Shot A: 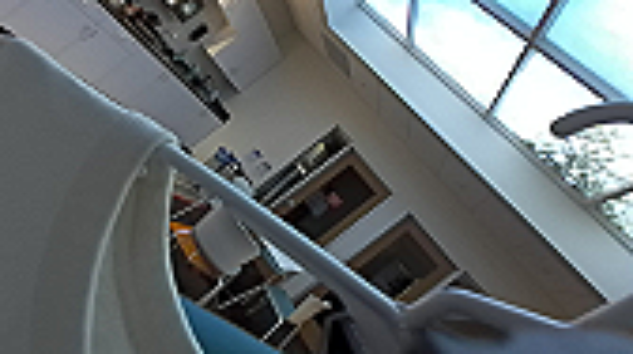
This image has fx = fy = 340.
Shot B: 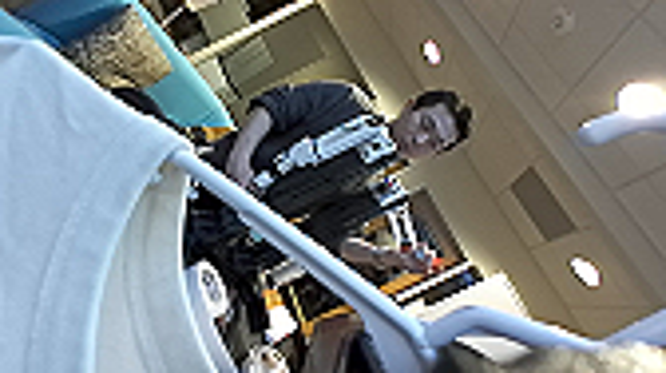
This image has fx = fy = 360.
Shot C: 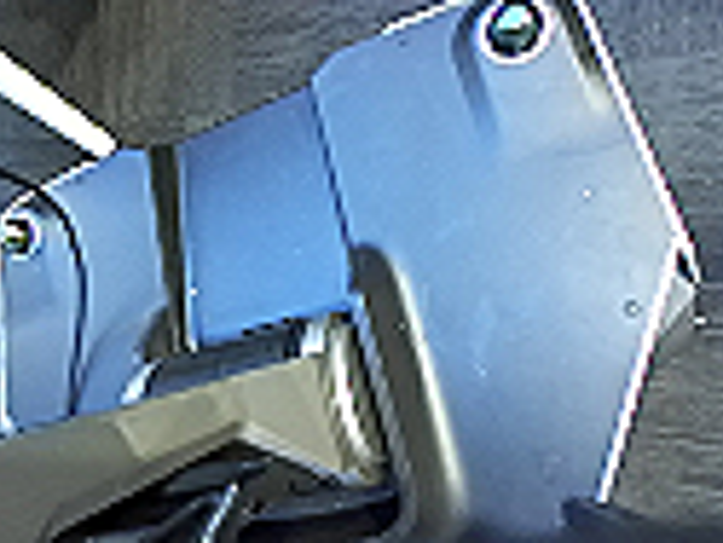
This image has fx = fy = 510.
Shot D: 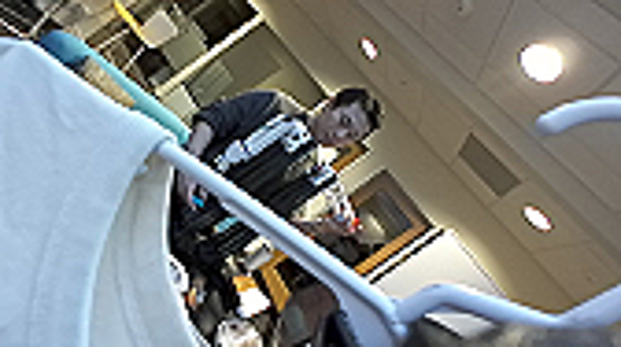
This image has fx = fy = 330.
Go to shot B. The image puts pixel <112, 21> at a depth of 1.36 m.
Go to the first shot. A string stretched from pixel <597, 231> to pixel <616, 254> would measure 0.24 m.
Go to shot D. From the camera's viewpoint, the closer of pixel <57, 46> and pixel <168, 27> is pixel <57, 46>.
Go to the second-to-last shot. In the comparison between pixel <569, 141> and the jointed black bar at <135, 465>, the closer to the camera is the jointed black bar at <135, 465>.
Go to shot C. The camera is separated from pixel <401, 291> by 0.42 m.
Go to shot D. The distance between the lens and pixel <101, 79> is 1.57 m.
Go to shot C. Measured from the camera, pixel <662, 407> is 0.61 m away.
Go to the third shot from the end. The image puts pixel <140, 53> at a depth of 1.46 m.
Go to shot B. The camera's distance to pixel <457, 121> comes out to 1.04 m.
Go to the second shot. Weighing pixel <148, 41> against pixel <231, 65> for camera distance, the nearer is pixel <148, 41>.
